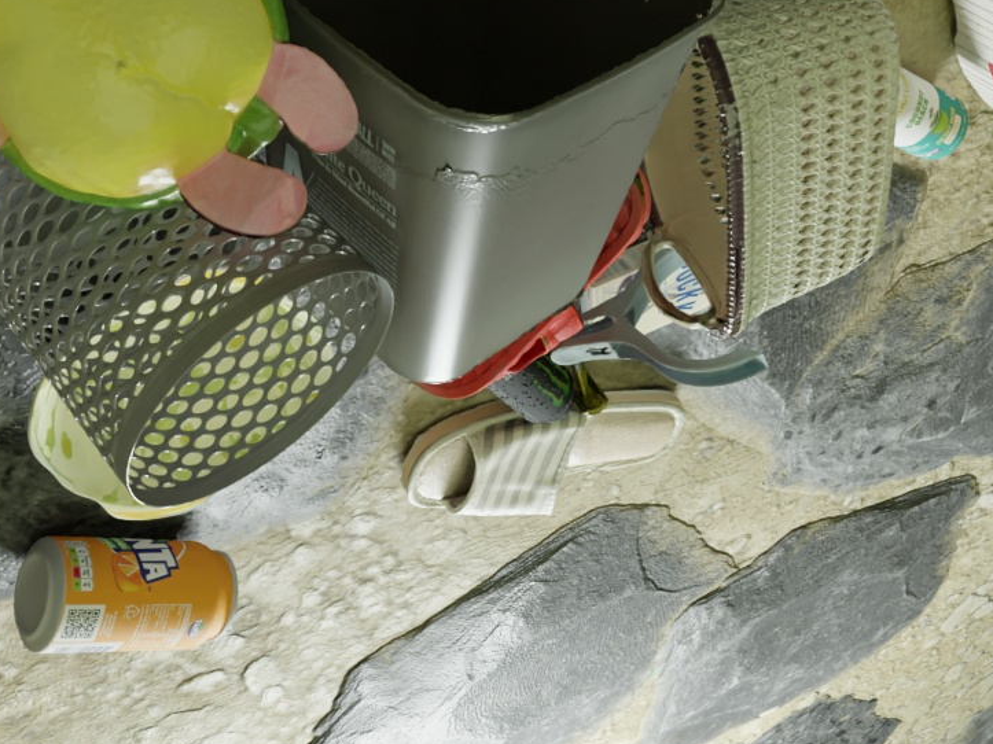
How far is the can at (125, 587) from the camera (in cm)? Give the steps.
Edges: (14, 594), (237, 594)
Physical span across the line of sight: about 16.1 cm
Span in the image = 237 - 14 = 223 px
Focal length: about 1260 px
Distance = focal length * physical span / span in the image = 1260 * 16.1 / 223 = 91.0 cm
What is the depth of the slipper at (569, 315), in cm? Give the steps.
Edges: (431, 395), (648, 185)
Physical span across the line of sight: about 20.3 cm
Span in the image = sqrt((648 - 431)^2 + (395 - 185)^2) = 302 px
Distance = focal length * physical span / span in the image = 1260 * 20.3 / 302 = 84.7 cm
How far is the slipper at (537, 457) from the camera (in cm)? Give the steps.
Edges: (402, 465), (674, 441)
Physical span across the line of sight: about 23.2 cm
Span in the image = sqrt((674 - 402)^2 + (465 - 441)^2) = 273 px
Distance = focal length * physical span / span in the image = 1260 * 23.2 / 273 = 107.1 cm
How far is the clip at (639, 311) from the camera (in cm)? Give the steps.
Edges: (550, 356), (763, 356)
Physical span across the line of sight: about 15.8 cm
Span in the image = 763 - 550 = 213 px
Distance = focal length * physical span / span in the image = 1260 * 15.8 / 213 = 93.5 cm
